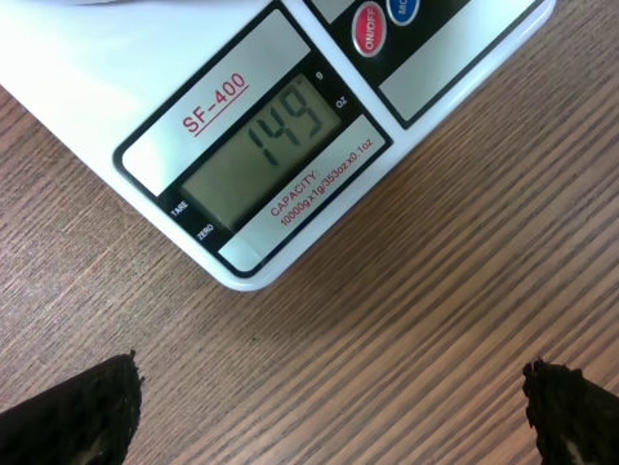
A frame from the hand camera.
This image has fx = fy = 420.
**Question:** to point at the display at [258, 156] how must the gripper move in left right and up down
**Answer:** 26 mm left; 36 mm up

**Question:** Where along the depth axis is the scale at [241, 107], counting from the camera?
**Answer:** Approx. 125 mm

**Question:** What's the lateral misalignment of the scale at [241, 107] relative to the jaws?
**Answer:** 30 mm left

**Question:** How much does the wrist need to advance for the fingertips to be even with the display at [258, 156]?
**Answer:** Approx. 57 mm

